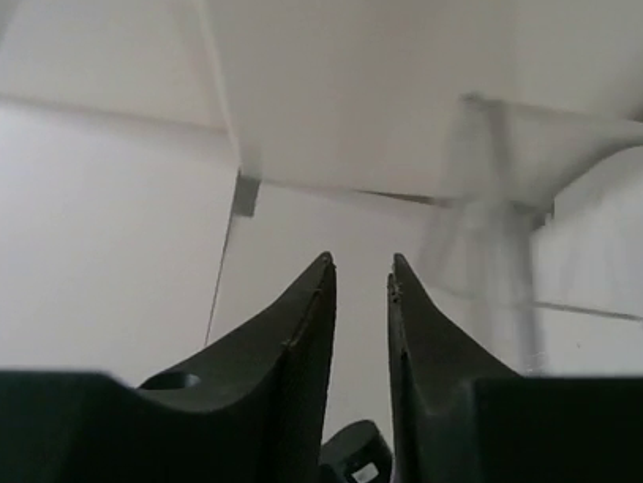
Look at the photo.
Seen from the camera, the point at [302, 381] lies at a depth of 8.8 centimetres.
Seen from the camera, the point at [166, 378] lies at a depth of 7.9 centimetres.
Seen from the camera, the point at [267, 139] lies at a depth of 91.3 centimetres.
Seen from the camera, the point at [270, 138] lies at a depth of 90.5 centimetres.
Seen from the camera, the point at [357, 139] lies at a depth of 87.6 centimetres.
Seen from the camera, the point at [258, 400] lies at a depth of 6.8 centimetres.
